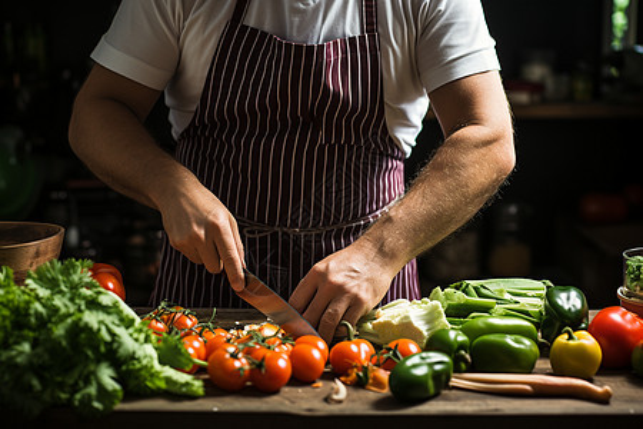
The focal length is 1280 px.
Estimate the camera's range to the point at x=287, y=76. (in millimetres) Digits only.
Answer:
2298
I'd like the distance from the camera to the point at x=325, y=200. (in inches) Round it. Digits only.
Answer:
93
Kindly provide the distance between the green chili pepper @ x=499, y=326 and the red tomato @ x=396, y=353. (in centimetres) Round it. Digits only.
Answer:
19
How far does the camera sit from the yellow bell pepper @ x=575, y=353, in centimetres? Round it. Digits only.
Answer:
189
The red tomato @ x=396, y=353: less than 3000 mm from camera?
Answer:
yes
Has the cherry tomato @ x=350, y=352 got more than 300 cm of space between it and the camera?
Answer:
no
